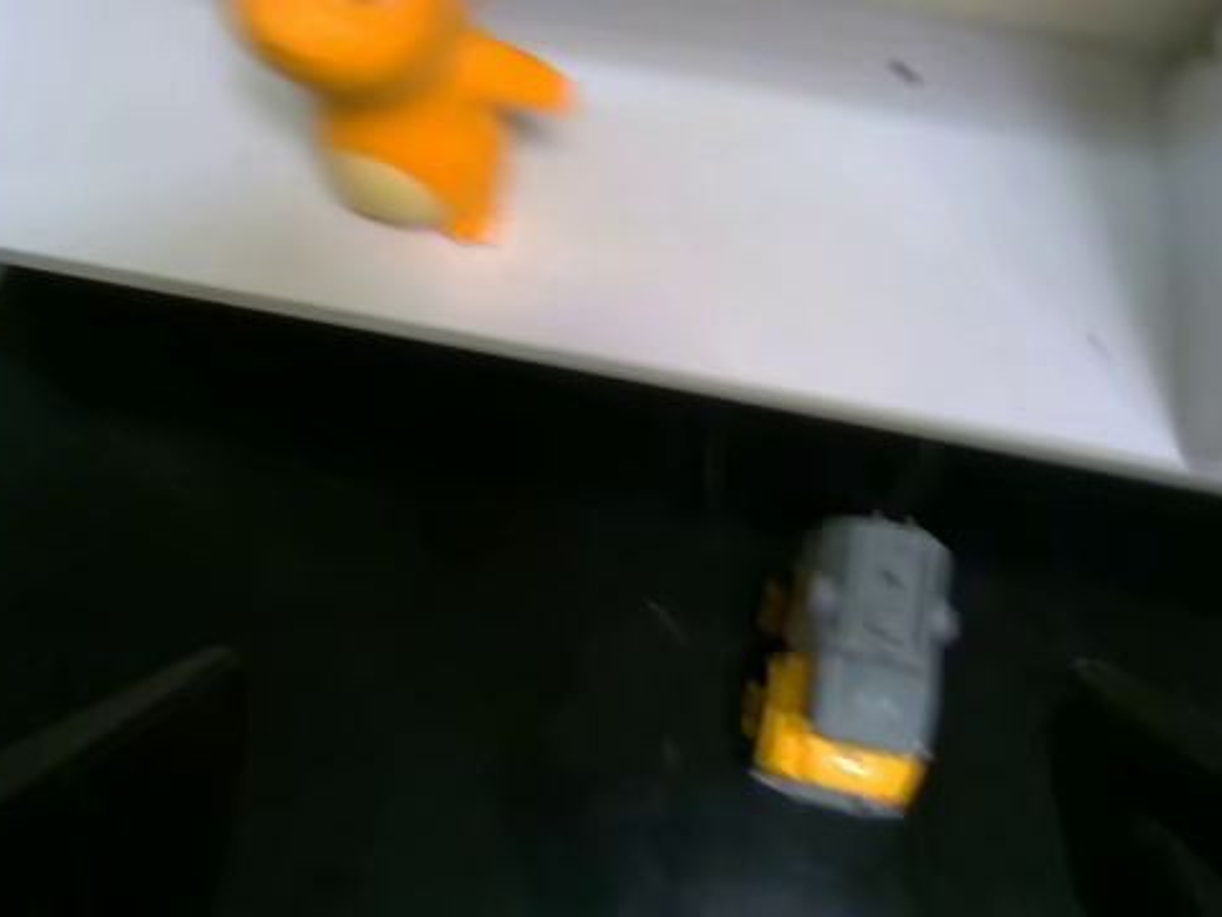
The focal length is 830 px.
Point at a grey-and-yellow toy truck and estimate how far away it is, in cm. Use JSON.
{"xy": [854, 668], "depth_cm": 27.4}
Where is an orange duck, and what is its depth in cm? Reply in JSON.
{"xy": [378, 90], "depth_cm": 23.5}
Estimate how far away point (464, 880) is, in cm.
31.0
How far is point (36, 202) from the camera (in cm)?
30.5
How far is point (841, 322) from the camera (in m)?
0.294
